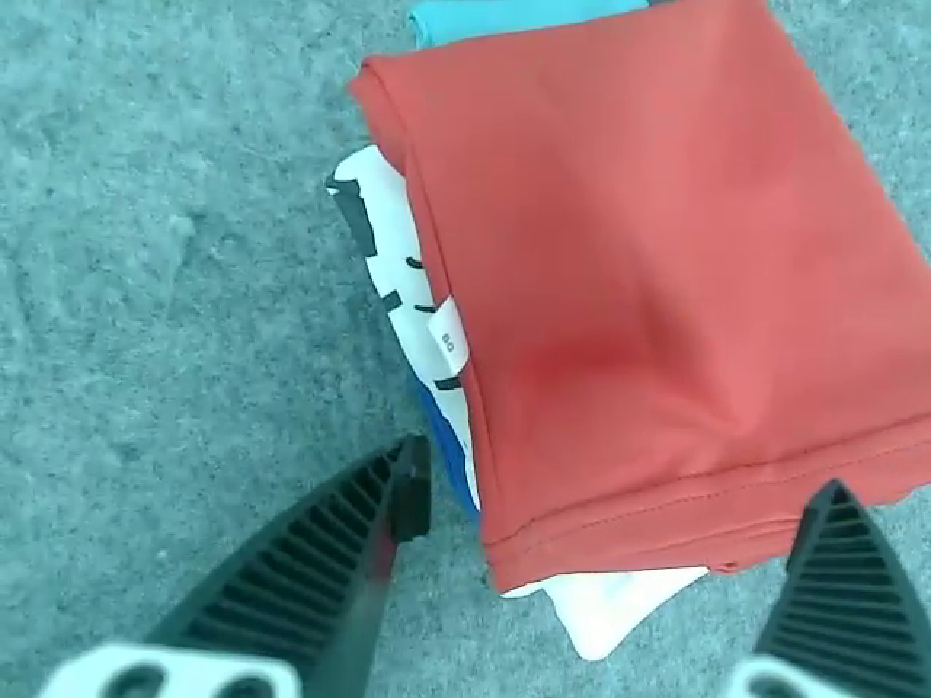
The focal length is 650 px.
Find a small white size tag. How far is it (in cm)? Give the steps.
Position in the image: (444, 326)
Edge pixels: (439, 309), (460, 371)
Apparent span = √((460 − 439)² + (371 − 309)²) = 65 px
Real span ≈ 1.7 cm
Distance from the camera = focal length × real span ÷ apparent span = 650 × 1.7 ÷ 65 = 17.0 cm
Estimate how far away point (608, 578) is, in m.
0.208
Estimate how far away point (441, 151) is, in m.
0.174
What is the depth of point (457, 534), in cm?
24.8
